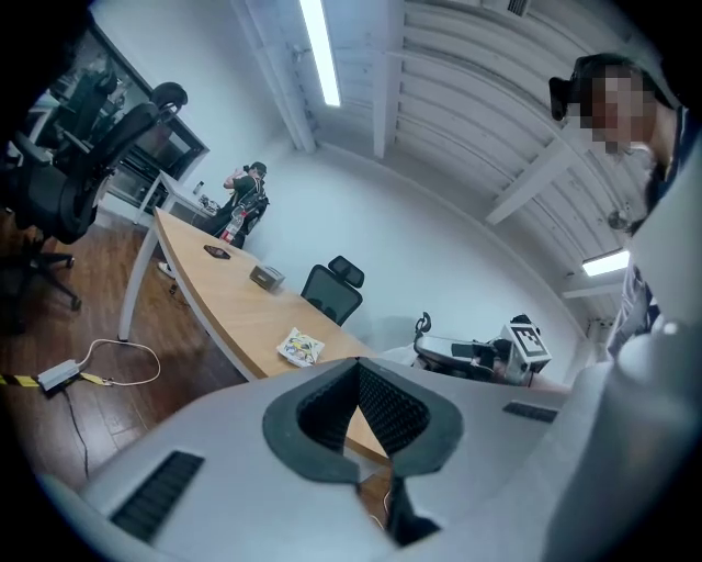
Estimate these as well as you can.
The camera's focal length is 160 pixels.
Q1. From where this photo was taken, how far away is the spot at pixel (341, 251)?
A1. 195.1 centimetres

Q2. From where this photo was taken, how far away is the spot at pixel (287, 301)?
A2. 79.8 centimetres

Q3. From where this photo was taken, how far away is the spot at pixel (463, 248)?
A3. 181.9 centimetres

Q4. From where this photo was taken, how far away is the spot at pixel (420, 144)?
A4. 172.1 centimetres

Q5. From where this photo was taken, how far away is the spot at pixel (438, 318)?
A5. 174.4 centimetres

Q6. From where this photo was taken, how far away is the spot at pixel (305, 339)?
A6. 43.7 centimetres

